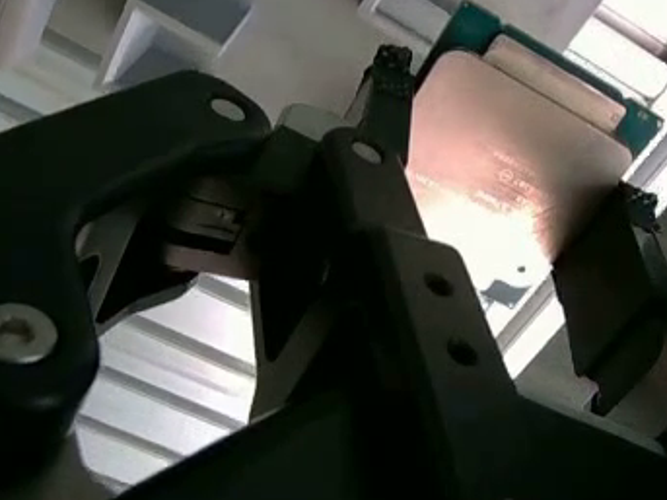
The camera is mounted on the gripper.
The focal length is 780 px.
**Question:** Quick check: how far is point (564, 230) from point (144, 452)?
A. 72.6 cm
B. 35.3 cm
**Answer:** B. 35.3 cm

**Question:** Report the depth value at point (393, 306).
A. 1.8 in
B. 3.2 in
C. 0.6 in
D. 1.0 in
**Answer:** B. 3.2 in

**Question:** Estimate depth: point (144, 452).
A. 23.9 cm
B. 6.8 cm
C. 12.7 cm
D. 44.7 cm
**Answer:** D. 44.7 cm

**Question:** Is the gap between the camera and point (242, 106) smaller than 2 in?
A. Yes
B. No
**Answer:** B. No

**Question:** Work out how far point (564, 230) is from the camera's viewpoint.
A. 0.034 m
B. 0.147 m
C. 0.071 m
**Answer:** B. 0.147 m

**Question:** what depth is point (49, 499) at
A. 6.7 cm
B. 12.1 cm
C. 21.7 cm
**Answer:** A. 6.7 cm

